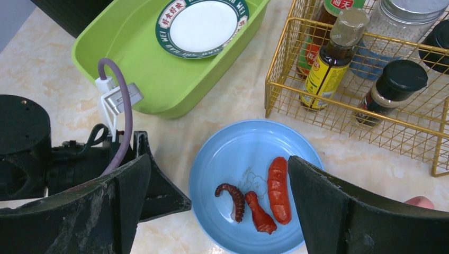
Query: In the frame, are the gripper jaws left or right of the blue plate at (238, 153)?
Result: Left.
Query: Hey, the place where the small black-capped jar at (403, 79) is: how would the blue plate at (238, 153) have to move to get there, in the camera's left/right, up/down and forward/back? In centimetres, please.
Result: Right 16.5 cm; up 9.2 cm; back 13.9 cm.
